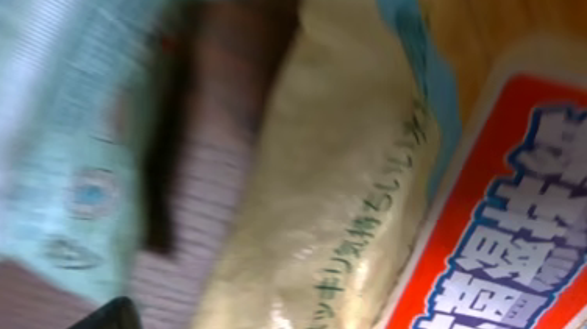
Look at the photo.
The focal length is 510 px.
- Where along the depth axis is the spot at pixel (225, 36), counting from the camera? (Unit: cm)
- 13.9 centimetres
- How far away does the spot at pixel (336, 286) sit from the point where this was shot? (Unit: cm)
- 12.3 centimetres
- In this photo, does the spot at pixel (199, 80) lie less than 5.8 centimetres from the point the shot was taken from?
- No
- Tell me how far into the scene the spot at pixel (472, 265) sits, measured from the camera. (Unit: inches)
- 4.2 inches
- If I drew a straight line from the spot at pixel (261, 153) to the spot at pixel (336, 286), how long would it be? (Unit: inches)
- 1.5 inches
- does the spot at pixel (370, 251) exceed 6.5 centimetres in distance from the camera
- Yes
